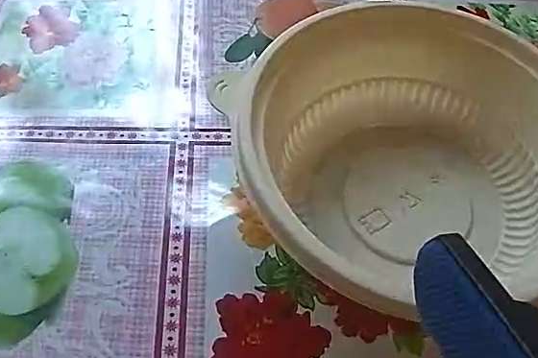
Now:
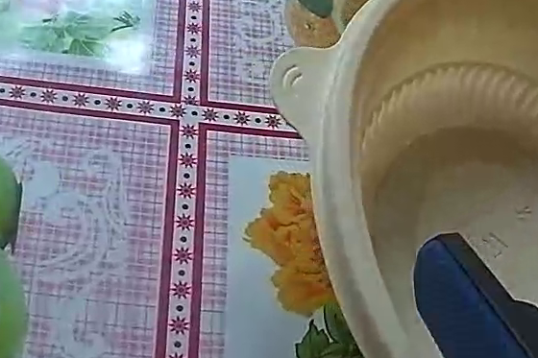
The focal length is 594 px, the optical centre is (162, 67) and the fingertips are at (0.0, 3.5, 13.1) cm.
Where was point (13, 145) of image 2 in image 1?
[69, 164]
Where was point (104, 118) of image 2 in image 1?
[126, 144]
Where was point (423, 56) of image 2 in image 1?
[334, 76]
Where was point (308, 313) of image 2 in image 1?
[264, 247]
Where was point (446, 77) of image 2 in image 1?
[359, 90]
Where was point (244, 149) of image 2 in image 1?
[219, 154]
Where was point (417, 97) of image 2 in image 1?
[338, 106]
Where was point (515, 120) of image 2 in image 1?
[424, 115]
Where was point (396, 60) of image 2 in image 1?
[307, 80]
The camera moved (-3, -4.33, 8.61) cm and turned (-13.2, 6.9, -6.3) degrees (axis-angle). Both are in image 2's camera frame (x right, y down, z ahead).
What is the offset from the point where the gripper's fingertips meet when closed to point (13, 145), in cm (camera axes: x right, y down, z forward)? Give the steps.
Match in image 1: (69, 164)
Lens distortion: small
With the camera's turn undone = (69, 164) rotated by (13.2, -6.9, 6.3) degrees = (-8, 12)
Shift in y = 12 - 145 = -133 px
Pixels from centre = 12 - 67 = -55 px
Depth = (focal length * move down - pixels from centre * move ahead) / shift = (594 * (-4.33) - (-55) * 8.61) / (-133) = (-2572.02 - (-473.55)) / (-133) = -2098.47 / (-133) = 15.8 cm
Right of the camera = (x - centre x) * depth / focal length = (13 - 162) * 15.8 / 594 = -4.0 cm
Down from the camera = (y - centre y) * depth / focal length = (145 - 67) * 15.8 / 594 = 2.1 cm
Offset = (right, down, depth) - fingertips = (-4.0, 2.1, 15.8) - (0.0, 3.5, 13.1) = (-4.0, -1.4, 2.7) cm
Would closing now pinch that exact spot? no
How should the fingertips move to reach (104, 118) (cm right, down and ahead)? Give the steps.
Match in image 1: (126, 144)
Lens distortion: small
With the camera's turn undone = (126, 144) rotated by (13.2, -6.9, 6.3) degrees = (53, -2)
Shift in y = -2 - 118 = -120 px
Pixels from centre = -2 - 67 = -69 px
Depth = (focal length * move down - pixels from centre * move ahead) / shift = (594 * (-4.33) - (-69) * 8.61) / (-120) = (-2572.02 - (-594.09)) / (-120) = -1977.93 / (-120) = 16.5 cm
Right of the camera = (x - centre x) * depth / focal length = (104 - 162) * 16.5 / 594 = -1.6 cm
Down from the camera = (y - centre y) * depth / focal length = (118 - 67) * 16.5 / 594 = 1.4 cm
Offset = (right, down, depth) - fingertips = (-1.6, 1.4, 16.5) - (0.0, 3.5, 13.1) = (-1.6, -2.1, 3.4) cm
Would closing now pinch that exact spot? no
